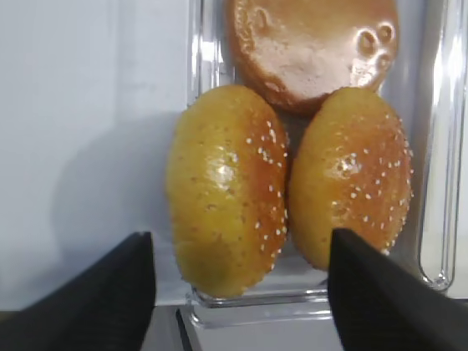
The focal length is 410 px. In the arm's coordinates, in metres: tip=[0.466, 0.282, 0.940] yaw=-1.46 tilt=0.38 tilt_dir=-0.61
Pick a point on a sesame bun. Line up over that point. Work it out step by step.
Sesame bun: at (226, 157)
Spot straight below the gripper: (219, 250)
Offset right in the image ≈ 0.003 m
Offset up in the image ≈ 0.034 m
Image right, in the arm's axes = (cos(yaw), sin(yaw)) = (cos(-1.46), sin(-1.46)) = (0.111, -0.994)
Image up, in the arm's axes = (-sin(yaw), cos(yaw)) = (0.994, 0.111)
Move = offset right × image right + offset up × image up = 0.003 × (0.111, -0.994) + 0.034 × (0.994, 0.111) = (0.034, 0.001) m
Goal = tip + move = (0.466, 0.282) + (0.034, 0.001) = (0.500, 0.283) m
Distance to move = √(0.034² + 0.001²) = 0.034 m
Already lined up (within 0.02 m)? 0.034 ≥ 0.02, so no
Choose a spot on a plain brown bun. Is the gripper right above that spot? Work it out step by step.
Plain brown bun: at (299, 49)
Spot straight below the gripper: (219, 250)
Offset right in the image ≈ 0.057 m
Offset up in the image ≈ 0.087 m
Image right, in the arm's axes = (cos(yaw), sin(yaw)) = (cos(-1.46), sin(-1.46)) = (0.111, -0.994)
Image up, in the arm's axes = (-sin(yaw), cos(yaw)) = (0.994, 0.111)
Move = offset right × image right + offset up × image up = 0.057 × (0.111, -0.994) + 0.087 × (0.994, 0.111) = (0.093, -0.047) m
Goal = tip + move = (0.466, 0.282) + (0.093, -0.047) = (0.559, 0.235) m
Distance to move = √(0.093² + (-0.047)²) = 0.104 m
Lined up (within 0.02 m)? 0.104 ≥ 0.02, so no
